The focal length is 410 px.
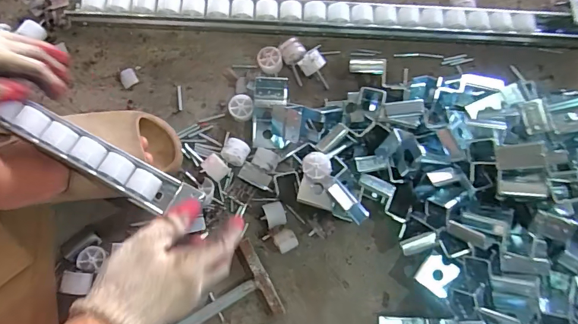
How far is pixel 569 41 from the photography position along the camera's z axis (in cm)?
67.2

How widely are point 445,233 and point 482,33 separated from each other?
32.5 cm

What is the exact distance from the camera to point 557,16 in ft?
2.14

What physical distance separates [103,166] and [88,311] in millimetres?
174

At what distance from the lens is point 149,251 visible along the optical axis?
37.5cm

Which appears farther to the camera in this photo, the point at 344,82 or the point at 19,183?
the point at 344,82

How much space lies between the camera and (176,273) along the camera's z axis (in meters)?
0.38

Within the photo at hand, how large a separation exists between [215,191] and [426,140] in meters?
0.29

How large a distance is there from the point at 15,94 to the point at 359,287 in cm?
48.1

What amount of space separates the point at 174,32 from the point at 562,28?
1.999ft

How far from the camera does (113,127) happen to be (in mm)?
534

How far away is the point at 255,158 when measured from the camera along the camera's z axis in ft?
1.86

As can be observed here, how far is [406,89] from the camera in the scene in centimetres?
58.9

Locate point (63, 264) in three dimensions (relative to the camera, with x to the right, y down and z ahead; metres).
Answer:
(-0.293, 0.133, 0.530)

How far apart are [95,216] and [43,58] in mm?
215

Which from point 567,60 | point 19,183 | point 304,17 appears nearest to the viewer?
point 19,183

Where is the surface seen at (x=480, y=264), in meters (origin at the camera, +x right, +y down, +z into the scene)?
(0.250, 0.133, 0.560)

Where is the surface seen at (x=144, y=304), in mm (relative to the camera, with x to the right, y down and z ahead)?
(-127, 125, 363)

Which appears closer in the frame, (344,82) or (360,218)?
(360,218)

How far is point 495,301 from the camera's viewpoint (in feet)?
1.72

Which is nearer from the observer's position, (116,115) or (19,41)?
(19,41)

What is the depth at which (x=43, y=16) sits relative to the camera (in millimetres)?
604

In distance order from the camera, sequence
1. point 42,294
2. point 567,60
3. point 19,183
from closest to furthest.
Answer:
1. point 19,183
2. point 42,294
3. point 567,60
